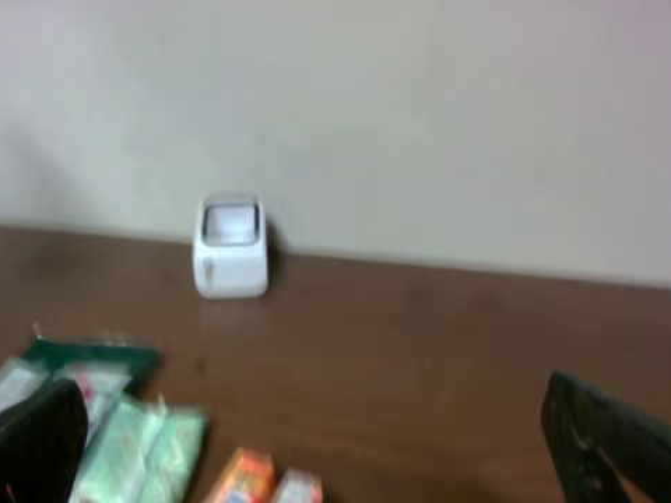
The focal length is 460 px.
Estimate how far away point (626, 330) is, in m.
0.50
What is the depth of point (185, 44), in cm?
58.6
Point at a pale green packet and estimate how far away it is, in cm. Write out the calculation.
Pixel: (178, 445)
Edge pixels: (151, 450), (195, 465)
Size in the image = sqrt((195 - 151)^2 + (465 - 450)^2) = 46 px
Physical size ≈ 3.4 cm
Distance = focal length * physical size / size in the image = 460 * 3.4 / 46 = 34.0 cm
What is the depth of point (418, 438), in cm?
37.1
